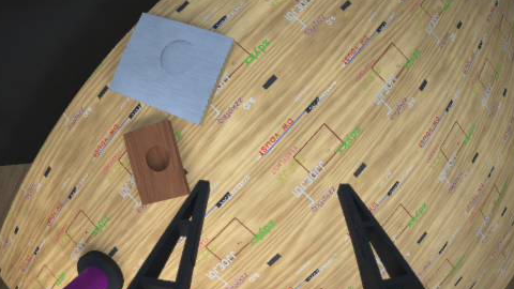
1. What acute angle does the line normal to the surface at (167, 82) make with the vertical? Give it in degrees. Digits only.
0
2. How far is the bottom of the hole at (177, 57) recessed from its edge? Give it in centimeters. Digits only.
0.6
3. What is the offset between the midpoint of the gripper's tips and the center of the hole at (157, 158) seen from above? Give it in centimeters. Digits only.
14.1
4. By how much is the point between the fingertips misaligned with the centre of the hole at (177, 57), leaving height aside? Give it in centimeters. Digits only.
17.6
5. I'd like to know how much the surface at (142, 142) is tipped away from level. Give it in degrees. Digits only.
0
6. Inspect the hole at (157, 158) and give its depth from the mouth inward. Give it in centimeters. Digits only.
1.0
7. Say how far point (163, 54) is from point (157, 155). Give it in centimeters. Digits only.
14.7
